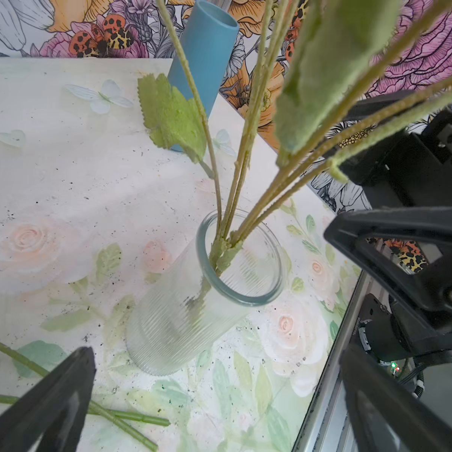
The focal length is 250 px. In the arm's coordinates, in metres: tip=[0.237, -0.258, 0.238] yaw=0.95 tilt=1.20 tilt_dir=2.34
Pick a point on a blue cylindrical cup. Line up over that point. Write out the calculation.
Blue cylindrical cup: pixel (211, 29)
Where the gripper would land: (121, 416)
Gap right in the image ≈ 0.001 m
Gap up in the image ≈ 0.398 m
Image right, in the arm's axes = (cos(yaw), sin(yaw)) = (cos(0.95), sin(0.95)) = (0.582, 0.813)
Image up, in the arm's axes = (-sin(yaw), cos(yaw)) = (-0.813, 0.582)
Move = gap right * image right + gap up * image up = 0.001 * (0.582, 0.813) + 0.398 * (-0.813, 0.582) = (-0.323, 0.232) m
New position = tip + move = (0.237, -0.258) + (-0.323, 0.232) = (-0.086, -0.026) m
Length of the move = sqrt((-0.323)^2 + 0.232^2) = 0.398 m
Lined up before moving (within 0.02 m)? 0.398 >= 0.02, so no
